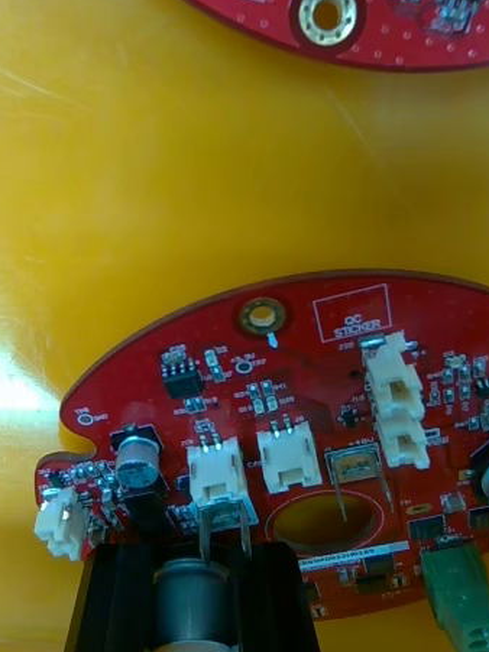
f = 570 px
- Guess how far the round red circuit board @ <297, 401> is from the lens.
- 3 in, roughly.
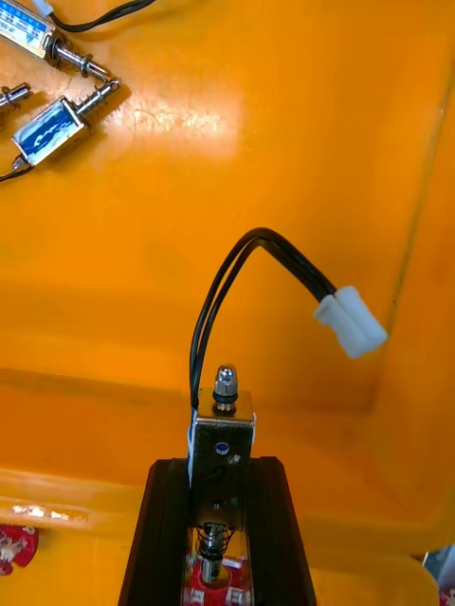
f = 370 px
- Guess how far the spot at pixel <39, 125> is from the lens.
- 6 in, roughly.
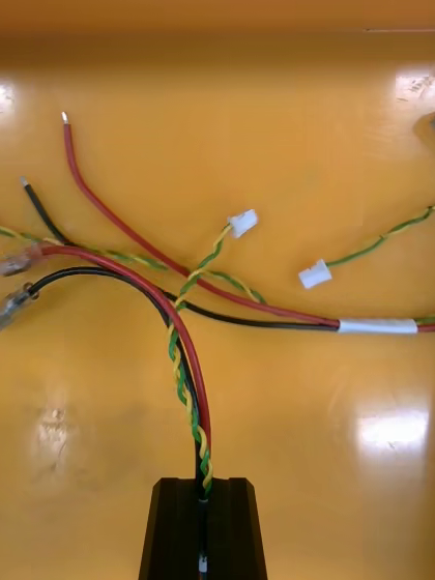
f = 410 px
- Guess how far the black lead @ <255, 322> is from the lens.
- 5 in, roughly.
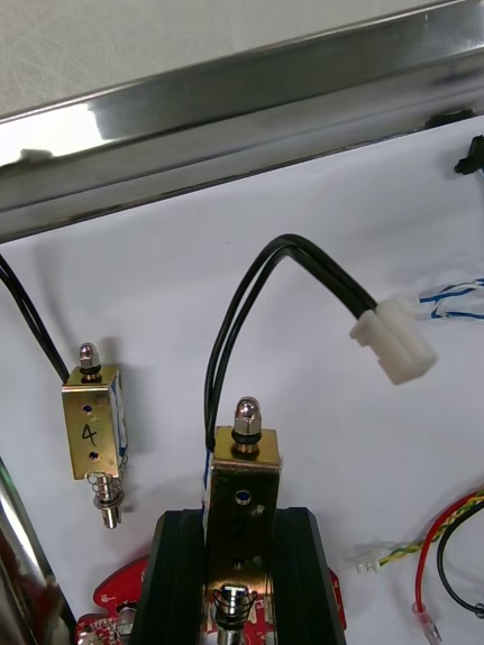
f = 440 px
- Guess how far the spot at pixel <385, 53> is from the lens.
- 4 in, roughly.
